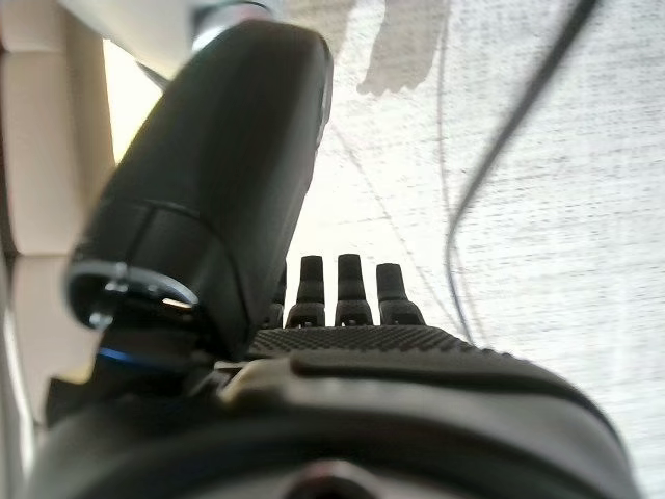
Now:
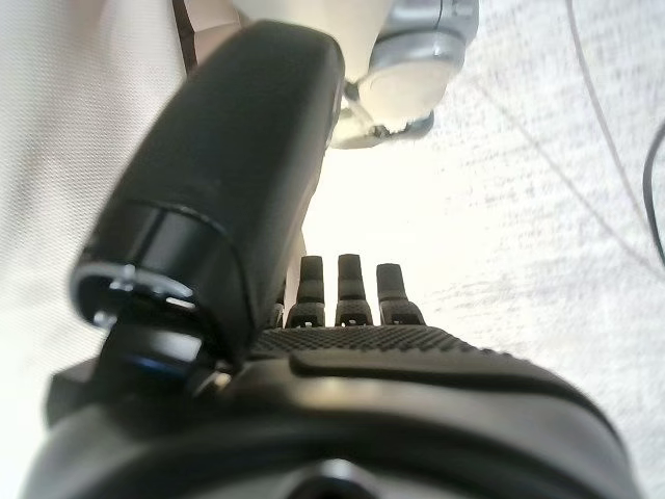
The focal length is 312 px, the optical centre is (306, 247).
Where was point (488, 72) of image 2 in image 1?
[344, 146]
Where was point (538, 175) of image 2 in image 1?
[378, 242]
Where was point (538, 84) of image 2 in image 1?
[383, 166]
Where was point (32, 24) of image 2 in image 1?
out of view
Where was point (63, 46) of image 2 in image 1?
out of view
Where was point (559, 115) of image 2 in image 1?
[397, 195]
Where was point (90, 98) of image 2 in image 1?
out of view
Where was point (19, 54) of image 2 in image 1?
out of view
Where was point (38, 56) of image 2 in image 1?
out of view
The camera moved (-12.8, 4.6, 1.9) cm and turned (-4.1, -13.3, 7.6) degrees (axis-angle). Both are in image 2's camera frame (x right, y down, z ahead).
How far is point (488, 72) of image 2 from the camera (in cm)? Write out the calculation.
Match in image 1: (344, 146)
Lens distortion: small
Corrected for the turn = (344, 146) rotated by (4.1, 13.3, -7.6) degrees = (406, 105)
Parallax in x = 406 - 488 = -82 px
Pixels from centre = 406 - 306 = 100 px
Depth = (focal length * move right - pixels from centre * move ahead) / parallax = (312 * (-12.8) - 100 * 1.9) / (-82) = (-3993.6 - 190) / (-82) = -4183.6 / (-82) = 51.0 cm
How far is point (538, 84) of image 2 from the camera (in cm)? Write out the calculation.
Match in image 1: (383, 166)
Lens distortion: small
Corrected for the turn = (383, 166) rotated by (4.1, 13.3, -7.6) degrees = (454, 118)
Parallax in x = 454 - 538 = -84 px
Pixels from centre = 454 - 306 = 148 px
Depth = (focal length * move right - pixels from centre * move ahead) / parallax = (312 * (-12.8) - 148 * 1.9) / (-84) = (-3993.6 - 281.2) / (-84) = -4274.8 / (-84) = 50.9 cm
